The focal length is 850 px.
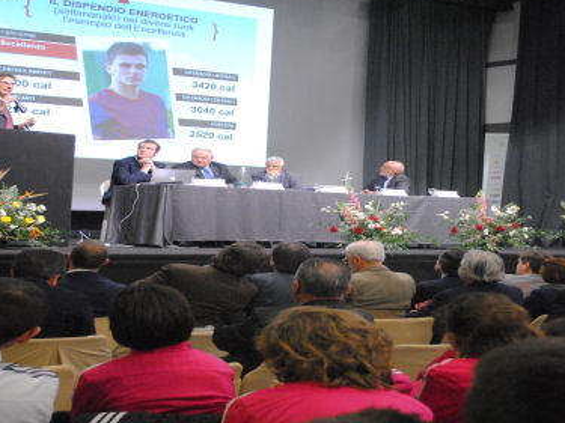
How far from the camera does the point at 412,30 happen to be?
1136cm

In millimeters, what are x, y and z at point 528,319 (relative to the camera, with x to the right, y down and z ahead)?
(632, 279, 2174)

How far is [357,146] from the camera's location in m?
11.3

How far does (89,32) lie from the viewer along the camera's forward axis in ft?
28.8

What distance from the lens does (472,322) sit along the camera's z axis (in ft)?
7.05

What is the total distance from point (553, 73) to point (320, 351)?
33.1 feet

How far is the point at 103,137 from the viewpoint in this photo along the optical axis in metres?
8.84

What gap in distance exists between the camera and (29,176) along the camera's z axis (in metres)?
5.65

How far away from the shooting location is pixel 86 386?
193 cm

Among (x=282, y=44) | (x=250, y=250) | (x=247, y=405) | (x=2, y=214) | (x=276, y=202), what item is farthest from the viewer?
(x=282, y=44)

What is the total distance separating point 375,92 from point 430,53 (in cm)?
98

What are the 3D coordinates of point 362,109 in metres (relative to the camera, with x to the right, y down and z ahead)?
(1.07, -1.37, 11.40)

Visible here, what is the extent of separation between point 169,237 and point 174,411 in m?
4.91

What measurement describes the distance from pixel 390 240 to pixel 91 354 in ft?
13.8

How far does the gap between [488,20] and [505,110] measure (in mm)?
1348

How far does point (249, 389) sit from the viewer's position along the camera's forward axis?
2.77 m

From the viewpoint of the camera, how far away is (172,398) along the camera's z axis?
1.89 meters

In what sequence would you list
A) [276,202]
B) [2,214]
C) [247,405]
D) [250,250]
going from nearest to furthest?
[247,405] → [250,250] → [2,214] → [276,202]

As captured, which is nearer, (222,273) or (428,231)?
(222,273)

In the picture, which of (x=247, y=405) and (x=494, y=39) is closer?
(x=247, y=405)

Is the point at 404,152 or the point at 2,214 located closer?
the point at 2,214

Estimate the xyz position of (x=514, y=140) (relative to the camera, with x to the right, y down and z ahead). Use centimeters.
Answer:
(308, -94, 1124)

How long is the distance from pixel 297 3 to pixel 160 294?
9112 mm
